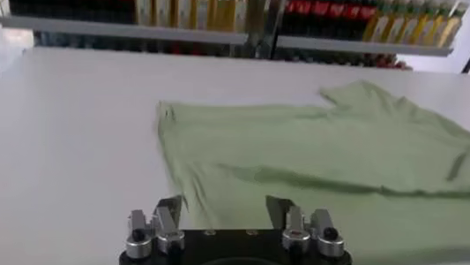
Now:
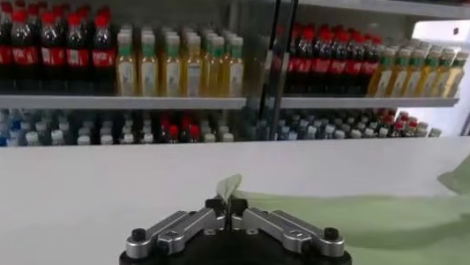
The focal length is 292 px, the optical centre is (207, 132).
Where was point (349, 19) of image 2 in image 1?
out of view
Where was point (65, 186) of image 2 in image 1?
[99, 72]
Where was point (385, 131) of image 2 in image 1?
hidden
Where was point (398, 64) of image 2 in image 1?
[396, 11]
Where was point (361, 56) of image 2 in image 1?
[360, 0]
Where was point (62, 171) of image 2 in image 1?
[96, 64]
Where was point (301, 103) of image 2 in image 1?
[297, 43]
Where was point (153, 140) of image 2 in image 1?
hidden
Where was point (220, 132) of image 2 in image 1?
hidden
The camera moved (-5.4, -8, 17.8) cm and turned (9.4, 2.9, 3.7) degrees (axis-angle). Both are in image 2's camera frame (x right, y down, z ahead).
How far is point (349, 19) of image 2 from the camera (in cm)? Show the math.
In image 1: out of view, so can't triangulate
Depth by eye ≈ 134.9 cm
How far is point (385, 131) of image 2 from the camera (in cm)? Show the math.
In image 1: hidden, so can't triangulate
Depth by eye ≈ 126.3 cm
